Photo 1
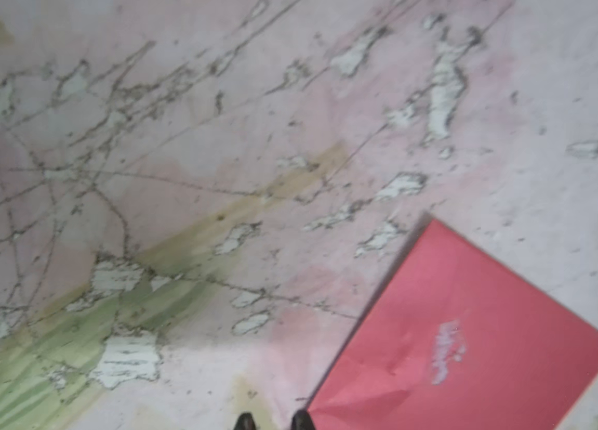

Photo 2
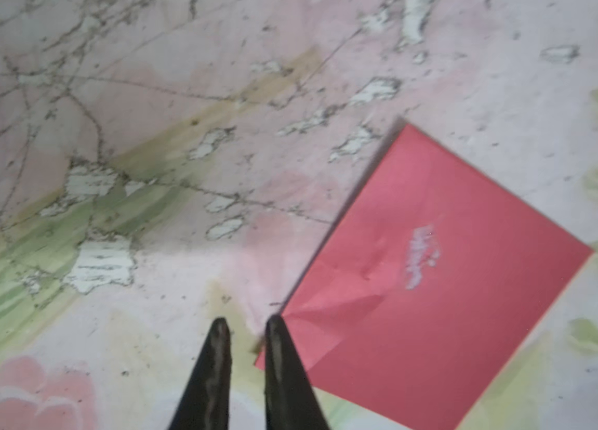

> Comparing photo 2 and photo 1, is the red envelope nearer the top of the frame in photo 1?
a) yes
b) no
b
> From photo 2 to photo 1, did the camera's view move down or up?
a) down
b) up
b
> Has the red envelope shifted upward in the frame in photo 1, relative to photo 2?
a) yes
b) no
b
